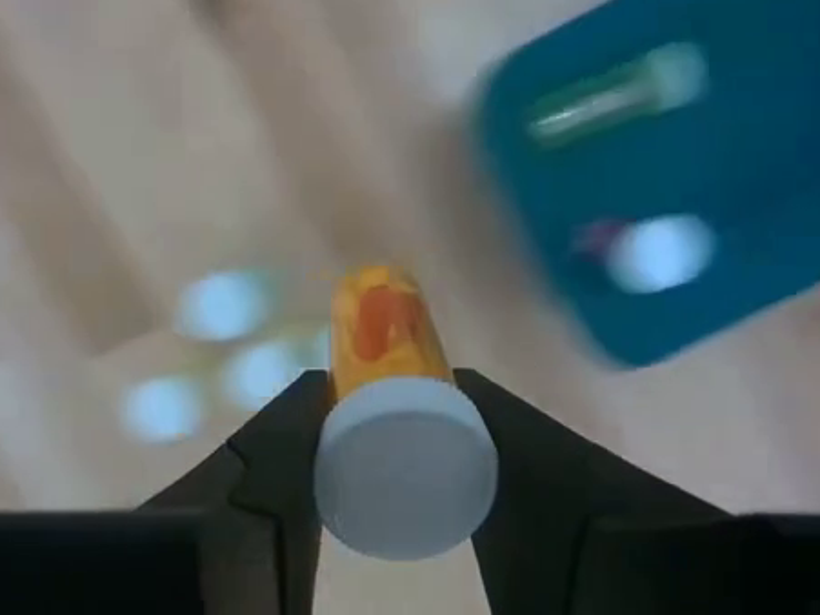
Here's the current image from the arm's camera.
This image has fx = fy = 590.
Along the camera's depth axis, is the basket near column 713, row 179 closer or farther than the white cap near column 404, row 461?

farther

Would the basket near column 713, row 179 have to move left to line up with the gripper? Reply YES or NO.

YES

in this photo, which way does the white cap near column 404, row 461 have to slide to end up at the basket near column 713, row 179: right or left?

right

Which way in the image, up or down, should the robot move the basket near column 713, row 179 to put it at the white cap near column 404, row 461?

down

